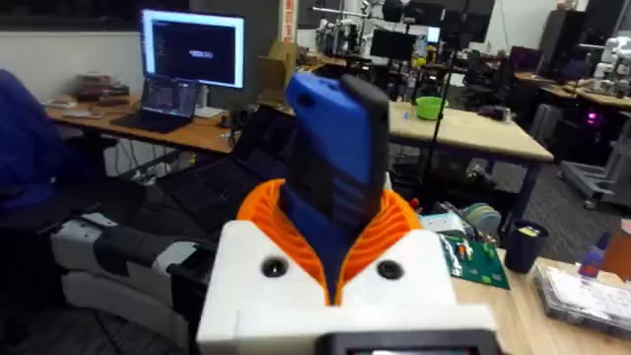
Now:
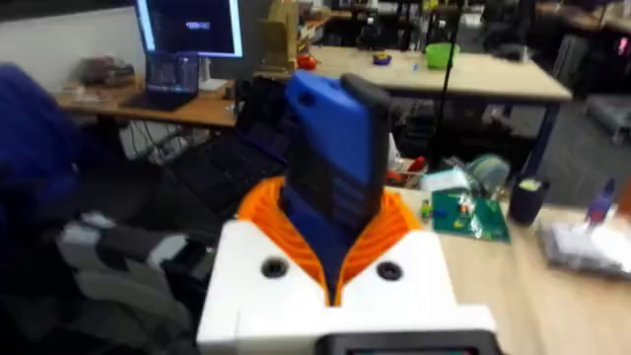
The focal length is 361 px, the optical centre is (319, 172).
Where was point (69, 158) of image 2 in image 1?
[49, 170]
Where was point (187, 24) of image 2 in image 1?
[191, 52]
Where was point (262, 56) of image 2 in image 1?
[259, 91]
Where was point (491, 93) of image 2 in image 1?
[477, 146]
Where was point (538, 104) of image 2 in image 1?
[518, 162]
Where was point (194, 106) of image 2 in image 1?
[188, 131]
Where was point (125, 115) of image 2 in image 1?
[115, 133]
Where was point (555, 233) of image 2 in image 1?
[553, 280]
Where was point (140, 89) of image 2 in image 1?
[134, 109]
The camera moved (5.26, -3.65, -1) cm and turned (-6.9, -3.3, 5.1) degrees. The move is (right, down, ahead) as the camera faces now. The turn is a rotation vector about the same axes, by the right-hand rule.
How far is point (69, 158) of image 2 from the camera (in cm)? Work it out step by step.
Same point in image 1: (49, 170)
Lens distortion: small
Without the rotation = (49, 170) rotated by (6.9, 3.3, -5.1) degrees = (78, 150)
Disparity in x = 78 - 69 = 9 px, too small to triangulate
Depth: about 173.6 cm
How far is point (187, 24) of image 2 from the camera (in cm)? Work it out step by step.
Same point in image 1: (191, 52)
Lens distortion: small
Without the rotation = (191, 52) rotated by (6.9, 3.3, -5.1) degrees = (196, 16)
Disparity in x = 196 - 187 = 9 px, too small to triangulate
Depth: about 184.0 cm
